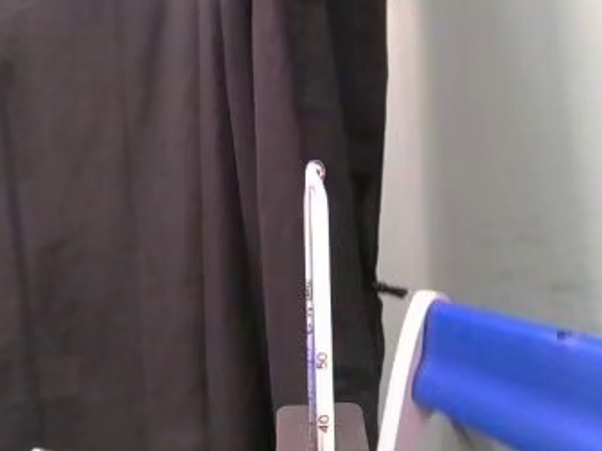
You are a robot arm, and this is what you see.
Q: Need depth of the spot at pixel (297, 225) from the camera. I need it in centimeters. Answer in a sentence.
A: The depth is 88.8 cm.
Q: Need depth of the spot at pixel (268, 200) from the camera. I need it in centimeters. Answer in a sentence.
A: The depth is 89.9 cm.
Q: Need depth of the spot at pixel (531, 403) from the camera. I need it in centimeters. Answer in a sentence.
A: The depth is 39.9 cm.
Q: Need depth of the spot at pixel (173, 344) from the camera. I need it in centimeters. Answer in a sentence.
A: The depth is 111.2 cm.
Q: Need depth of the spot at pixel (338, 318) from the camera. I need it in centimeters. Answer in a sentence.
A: The depth is 90.4 cm.
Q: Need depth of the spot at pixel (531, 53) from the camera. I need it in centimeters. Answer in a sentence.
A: The depth is 95.2 cm.
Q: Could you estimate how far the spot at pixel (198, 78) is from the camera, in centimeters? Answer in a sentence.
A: That's 108.4 cm.
